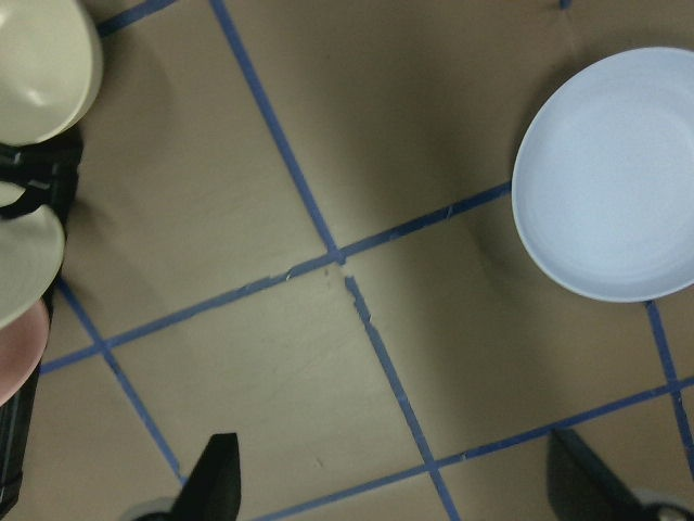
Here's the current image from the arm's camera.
Can you confirm the plate at (x=603, y=189) lies to the right of the end effector?
(A) No
(B) Yes

B

What is the forward (approach-axis) distance from the jaw tips to the plate at (x=603, y=189)?
(A) 43cm
(B) 30cm

B

Quick one: in the hand's frame, is the plate at (x=603, y=189) up or down from the tool line, and how far?
(A) 9cm up
(B) 9cm down

A

